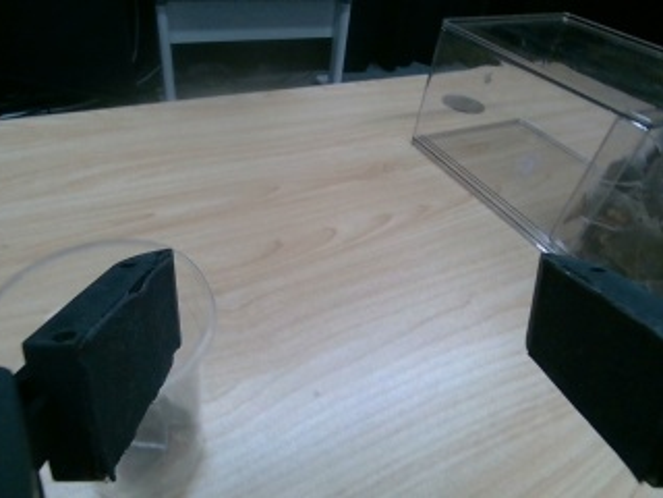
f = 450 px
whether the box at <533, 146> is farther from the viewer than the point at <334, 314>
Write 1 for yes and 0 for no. 1
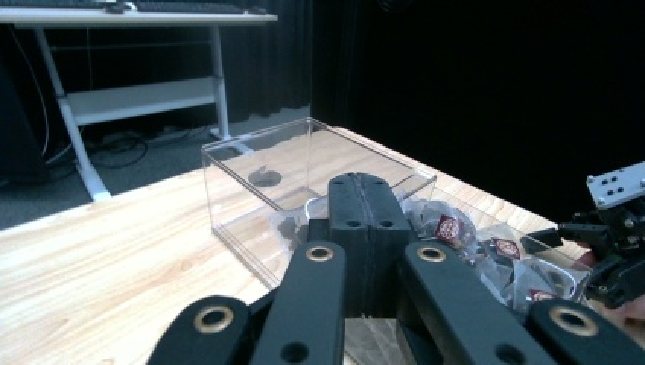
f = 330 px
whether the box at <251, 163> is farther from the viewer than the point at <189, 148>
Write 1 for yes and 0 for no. 0
